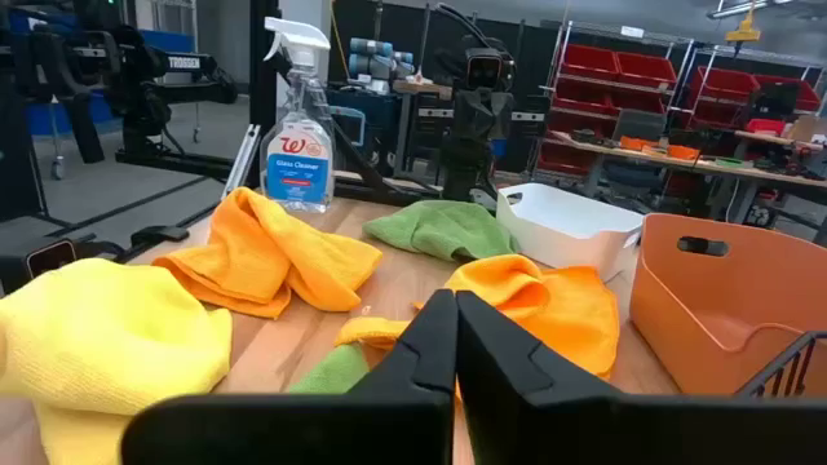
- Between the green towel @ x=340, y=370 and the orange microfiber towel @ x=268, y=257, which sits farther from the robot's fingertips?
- the orange microfiber towel
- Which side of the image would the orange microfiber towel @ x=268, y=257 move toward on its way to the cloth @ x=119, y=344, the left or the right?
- left
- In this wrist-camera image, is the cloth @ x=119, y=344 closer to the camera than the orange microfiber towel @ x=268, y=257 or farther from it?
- closer
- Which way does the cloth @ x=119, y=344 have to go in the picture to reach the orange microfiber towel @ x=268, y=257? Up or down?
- up
